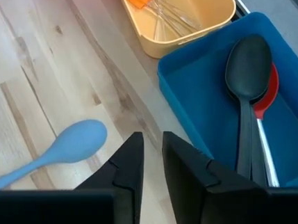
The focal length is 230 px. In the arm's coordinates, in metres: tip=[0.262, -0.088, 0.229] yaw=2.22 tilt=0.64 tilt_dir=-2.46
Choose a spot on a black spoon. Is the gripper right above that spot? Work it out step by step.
Black spoon: at (247, 64)
Going straight down, the gripper lands at: (146, 162)
Gap right in the picture ≈ 0.153 m
Gap up in the picture ≈ 0.140 m
Picture right, in the arm's axes = (cos(yaw), sin(yaw)) = (cos(2.22), sin(2.22)) = (-0.605, 0.797)
Picture up, in the arm's axes = (-sin(yaw), cos(yaw)) = (-0.797, -0.605)
Move = gap right · picture right + gap up · picture up = 0.153 · (-0.605, 0.797) + 0.140 · (-0.797, -0.605) = (-0.204, 0.037) m
Goal = tip + move = (0.262, -0.088) + (-0.204, 0.037) = (0.058, -0.051) m
Length of the move = √((-0.204)² + 0.037²) = 0.207 m
Lined up (within 0.02 m)? 0.207 ≥ 0.02, so no
